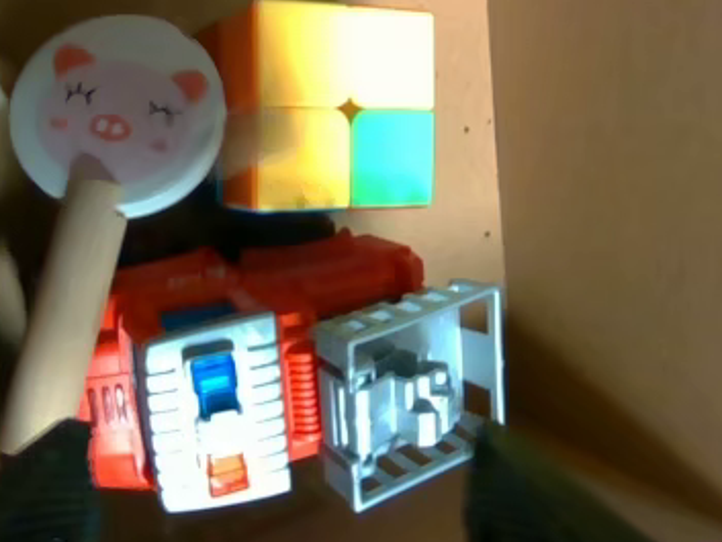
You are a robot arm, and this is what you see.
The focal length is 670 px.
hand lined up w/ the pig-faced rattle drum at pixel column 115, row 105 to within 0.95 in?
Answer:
no
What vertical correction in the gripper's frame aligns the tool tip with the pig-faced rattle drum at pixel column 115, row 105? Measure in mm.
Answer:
up: 32 mm
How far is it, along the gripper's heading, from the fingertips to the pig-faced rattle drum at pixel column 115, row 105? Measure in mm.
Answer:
68 mm
